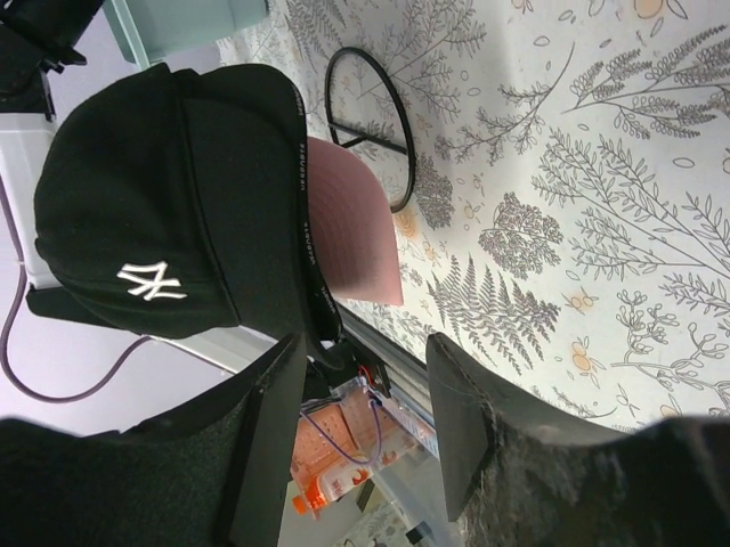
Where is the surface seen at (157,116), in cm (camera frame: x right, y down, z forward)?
(-11.8, -9.0, 24.7)

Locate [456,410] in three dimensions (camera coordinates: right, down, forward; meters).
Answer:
(0.019, 0.029, 0.097)

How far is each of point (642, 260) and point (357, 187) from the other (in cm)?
14.7

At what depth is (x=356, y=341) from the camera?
68.2 centimetres

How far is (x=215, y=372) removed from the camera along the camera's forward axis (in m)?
0.949

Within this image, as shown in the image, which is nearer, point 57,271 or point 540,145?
point 540,145

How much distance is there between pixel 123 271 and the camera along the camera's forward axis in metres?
0.251

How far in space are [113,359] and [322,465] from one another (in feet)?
1.690

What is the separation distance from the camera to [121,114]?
0.253 m

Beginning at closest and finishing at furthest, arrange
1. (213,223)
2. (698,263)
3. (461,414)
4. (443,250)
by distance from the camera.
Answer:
(461,414) → (698,263) → (213,223) → (443,250)

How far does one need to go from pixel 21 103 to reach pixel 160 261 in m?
0.321

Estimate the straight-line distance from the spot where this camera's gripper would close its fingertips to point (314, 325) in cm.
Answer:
7.7

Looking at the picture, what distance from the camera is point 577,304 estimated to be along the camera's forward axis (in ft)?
0.850

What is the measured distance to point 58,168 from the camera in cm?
25.2

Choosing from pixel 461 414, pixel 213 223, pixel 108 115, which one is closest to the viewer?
pixel 461 414

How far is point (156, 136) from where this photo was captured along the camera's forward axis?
9.53 inches

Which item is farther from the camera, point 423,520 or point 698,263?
point 423,520

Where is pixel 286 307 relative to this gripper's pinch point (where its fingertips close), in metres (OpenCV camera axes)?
(-0.040, -0.004, 0.074)

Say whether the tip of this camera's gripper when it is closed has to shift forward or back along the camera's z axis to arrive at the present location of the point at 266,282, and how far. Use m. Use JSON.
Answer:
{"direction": "forward", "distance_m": 0.075}

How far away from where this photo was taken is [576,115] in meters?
0.208

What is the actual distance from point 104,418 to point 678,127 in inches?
39.77

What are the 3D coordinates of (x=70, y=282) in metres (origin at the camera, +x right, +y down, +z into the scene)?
(-0.181, 0.002, 0.268)

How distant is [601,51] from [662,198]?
6.7 cm

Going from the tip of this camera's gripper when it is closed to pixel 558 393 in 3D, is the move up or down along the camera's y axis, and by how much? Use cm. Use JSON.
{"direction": "down", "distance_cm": 6.2}

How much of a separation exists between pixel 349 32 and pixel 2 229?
0.708 metres

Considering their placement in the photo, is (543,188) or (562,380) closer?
(543,188)

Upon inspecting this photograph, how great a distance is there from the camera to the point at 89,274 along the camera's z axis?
258 mm
